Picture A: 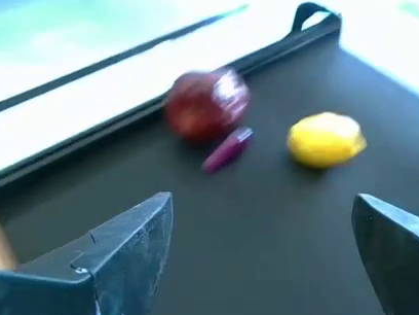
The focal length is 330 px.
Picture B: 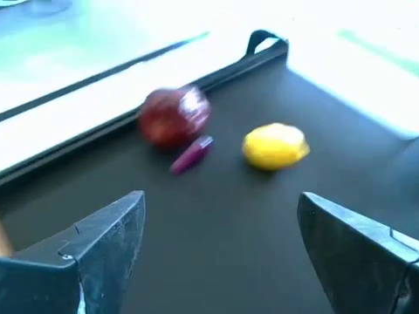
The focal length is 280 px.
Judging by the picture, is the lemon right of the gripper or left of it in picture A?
right
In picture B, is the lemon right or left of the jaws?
right
